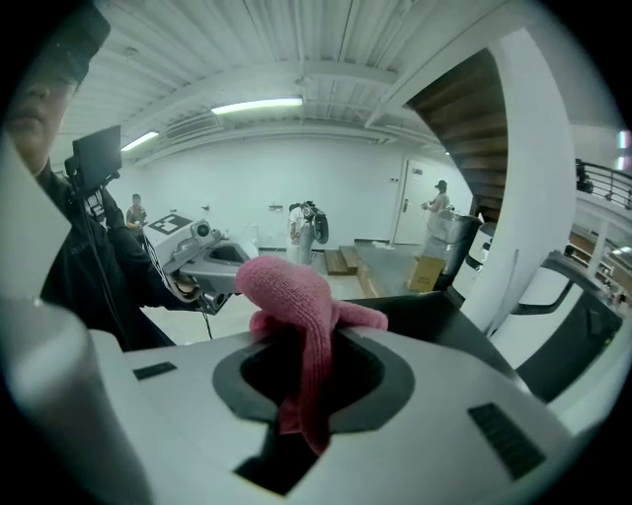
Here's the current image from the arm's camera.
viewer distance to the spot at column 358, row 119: 2.31 meters.
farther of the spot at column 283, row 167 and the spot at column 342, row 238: The spot at column 342, row 238.
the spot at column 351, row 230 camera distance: 3.48 meters.
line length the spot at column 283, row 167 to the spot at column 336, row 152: 1.15 meters.
